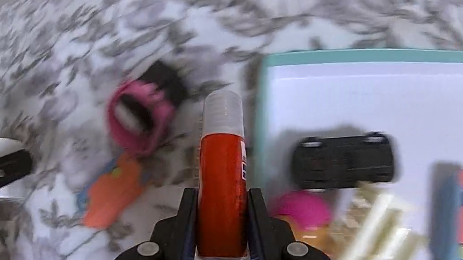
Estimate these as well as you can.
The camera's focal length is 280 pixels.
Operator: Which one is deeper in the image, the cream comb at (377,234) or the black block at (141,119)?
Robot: black block
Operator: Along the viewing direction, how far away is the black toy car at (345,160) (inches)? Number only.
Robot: 6.4
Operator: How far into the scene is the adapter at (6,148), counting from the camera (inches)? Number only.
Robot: 6.3
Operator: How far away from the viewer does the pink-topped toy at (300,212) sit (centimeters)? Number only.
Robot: 14.6
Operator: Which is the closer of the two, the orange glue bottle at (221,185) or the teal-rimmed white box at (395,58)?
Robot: orange glue bottle
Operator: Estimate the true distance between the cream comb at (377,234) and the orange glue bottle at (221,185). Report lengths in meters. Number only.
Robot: 0.098
